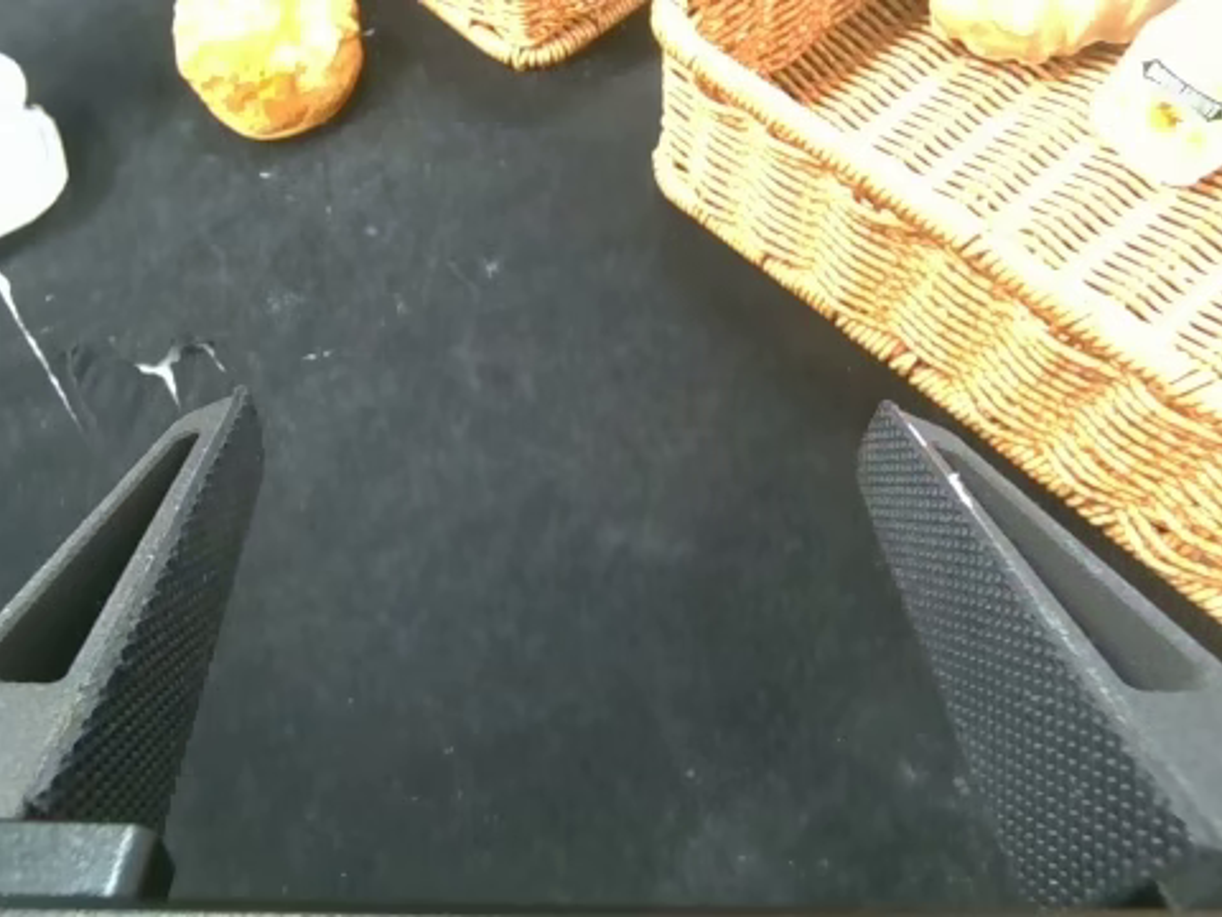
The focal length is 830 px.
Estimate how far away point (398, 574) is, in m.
0.265
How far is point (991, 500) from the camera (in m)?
0.096
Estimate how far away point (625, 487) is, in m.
0.264
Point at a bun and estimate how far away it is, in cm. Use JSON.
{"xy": [273, 59], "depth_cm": 33.6}
